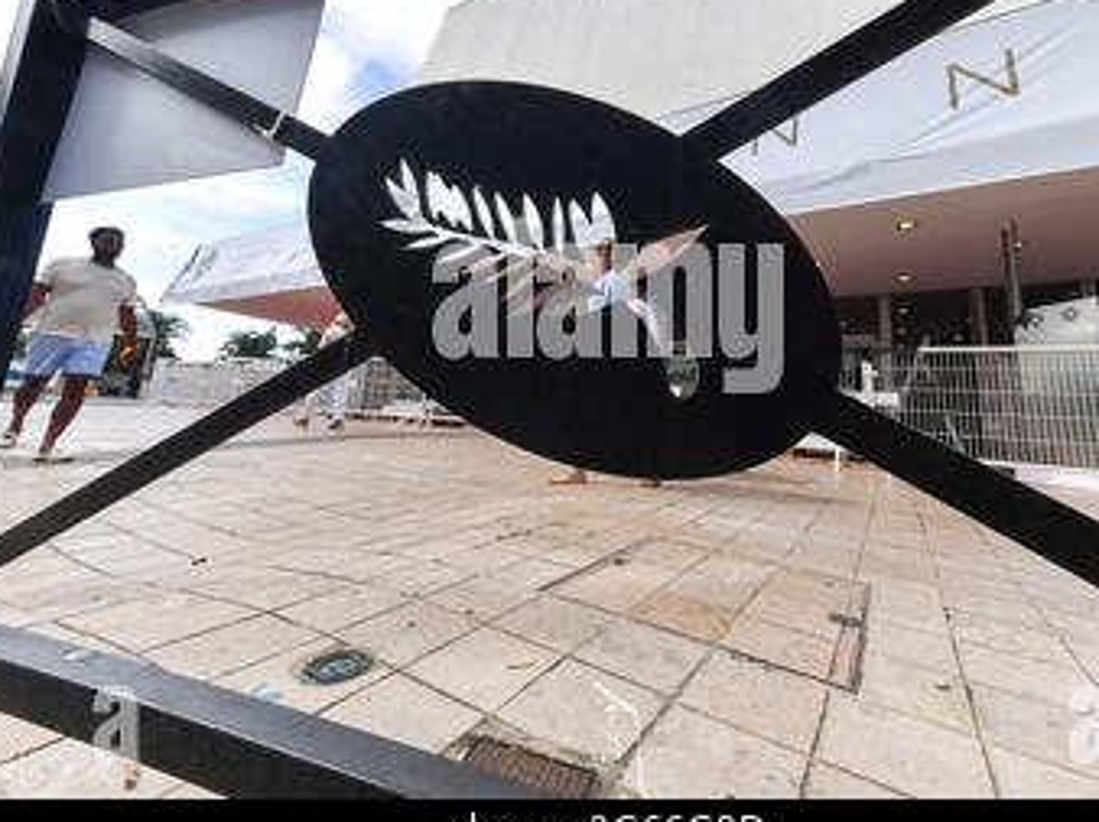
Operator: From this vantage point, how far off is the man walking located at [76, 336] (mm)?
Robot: ~4946 mm
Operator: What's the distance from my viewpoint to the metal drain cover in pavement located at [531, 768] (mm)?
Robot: ~1616 mm
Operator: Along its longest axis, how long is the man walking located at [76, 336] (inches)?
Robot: ~69.7 in
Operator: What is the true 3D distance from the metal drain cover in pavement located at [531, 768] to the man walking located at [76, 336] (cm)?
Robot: ~506.8 cm
